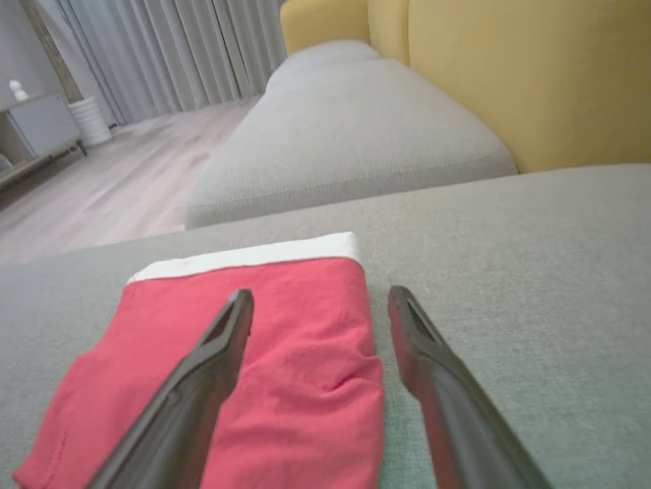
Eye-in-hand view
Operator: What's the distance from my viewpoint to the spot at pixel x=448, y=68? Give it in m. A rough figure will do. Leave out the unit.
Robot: 0.88
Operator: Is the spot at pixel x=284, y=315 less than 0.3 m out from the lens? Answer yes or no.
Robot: yes
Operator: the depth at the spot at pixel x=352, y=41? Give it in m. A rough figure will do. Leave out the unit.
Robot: 2.15
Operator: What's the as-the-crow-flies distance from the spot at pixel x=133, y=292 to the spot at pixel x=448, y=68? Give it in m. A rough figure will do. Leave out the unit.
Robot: 0.92
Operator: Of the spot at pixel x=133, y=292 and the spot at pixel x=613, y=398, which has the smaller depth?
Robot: spot at pixel x=613, y=398
